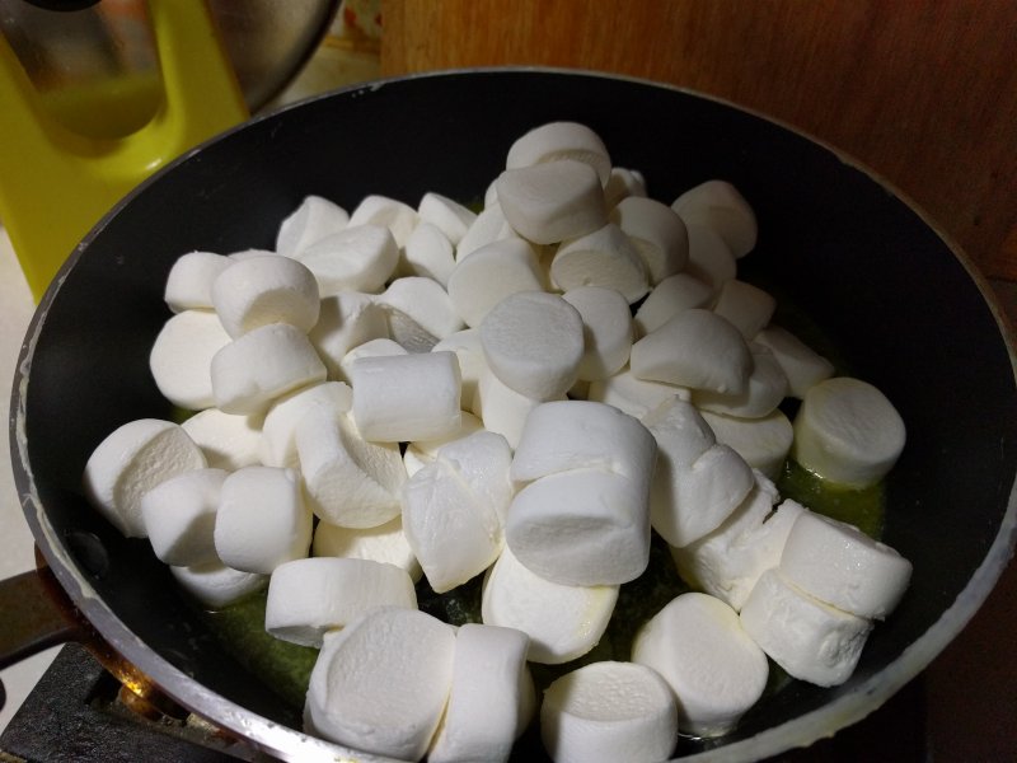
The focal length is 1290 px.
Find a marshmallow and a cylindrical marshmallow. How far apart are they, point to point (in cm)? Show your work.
Marshmallow: pixel (329, 595), depth ≈ 25.7 cm
Cylindrical marshmallow: pixel (703, 661), depth ≈ 25.8 cm
Gap across the image ≈ 7.6 cm
Depth gap = 25.8 - 25.7 = 0.1 cm
Distance = √(gap across the image² + depth gap²) = √(7.6² + 0.1²) = 7.6 cm
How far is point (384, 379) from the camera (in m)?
0.276
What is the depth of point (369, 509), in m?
0.275
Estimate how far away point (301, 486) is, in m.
0.272
